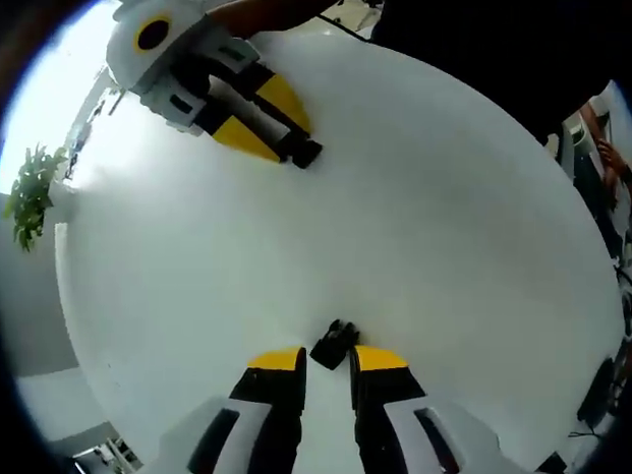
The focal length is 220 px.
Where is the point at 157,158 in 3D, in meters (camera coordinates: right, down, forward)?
(-0.188, -0.096, 0.193)

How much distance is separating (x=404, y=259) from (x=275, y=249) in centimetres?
8.3

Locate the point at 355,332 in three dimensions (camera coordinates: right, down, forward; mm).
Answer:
(24, 59, 123)

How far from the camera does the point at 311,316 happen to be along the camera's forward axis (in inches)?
5.15

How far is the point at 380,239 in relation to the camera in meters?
0.126

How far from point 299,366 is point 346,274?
64mm

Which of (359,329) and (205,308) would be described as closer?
(359,329)

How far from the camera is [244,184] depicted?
153mm

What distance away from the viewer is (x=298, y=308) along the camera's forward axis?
0.438 ft

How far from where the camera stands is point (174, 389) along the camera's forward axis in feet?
0.517

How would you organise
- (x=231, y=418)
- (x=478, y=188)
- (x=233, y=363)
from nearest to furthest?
(x=231, y=418) → (x=478, y=188) → (x=233, y=363)

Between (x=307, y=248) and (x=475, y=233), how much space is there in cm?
11.1

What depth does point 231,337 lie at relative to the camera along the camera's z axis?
14.4 cm

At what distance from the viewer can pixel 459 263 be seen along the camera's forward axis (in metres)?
0.112

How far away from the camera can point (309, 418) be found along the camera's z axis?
0.122 metres

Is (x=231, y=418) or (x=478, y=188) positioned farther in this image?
(x=478, y=188)

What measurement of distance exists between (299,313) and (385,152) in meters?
0.120

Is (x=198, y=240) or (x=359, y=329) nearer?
(x=359, y=329)

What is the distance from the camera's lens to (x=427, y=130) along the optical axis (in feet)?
0.409

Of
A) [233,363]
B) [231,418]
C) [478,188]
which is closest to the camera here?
[231,418]

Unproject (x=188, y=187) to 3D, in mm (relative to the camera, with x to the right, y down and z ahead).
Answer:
(-116, -46, 169)

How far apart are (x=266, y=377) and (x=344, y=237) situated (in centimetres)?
9.0

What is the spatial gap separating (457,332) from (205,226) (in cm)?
20.0
